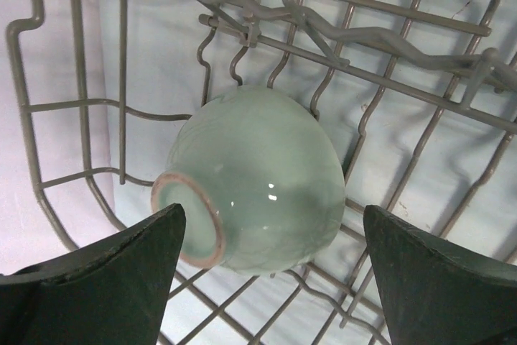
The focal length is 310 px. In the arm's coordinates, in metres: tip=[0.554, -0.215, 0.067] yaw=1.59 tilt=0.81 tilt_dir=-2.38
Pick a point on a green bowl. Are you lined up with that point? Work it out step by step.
Green bowl: pixel (253, 177)
Where the gripper would land if lowered vertically: (272, 210)
Error right in the image: about -0.008 m
Error up in the image: about 0.017 m
Image right, in the arm's axes = (cos(yaw), sin(yaw)) = (cos(1.59), sin(1.59)) = (-0.019, 1.000)
Image up, in the arm's axes = (-sin(yaw), cos(yaw)) = (-1.000, -0.019)
Move = error right * image right + error up * image up = -0.008 * (-0.019, 1.000) + 0.017 * (-1.000, -0.019) = (-0.017, -0.008) m
Goal = tip + move = (0.554, -0.215) + (-0.017, -0.008) = (0.537, -0.223) m
Distance to move = sqrt((-0.017)^2 + (-0.008)^2) = 0.019 m
Lined up (within 0.02 m)? 0.019 < 0.02, so yes
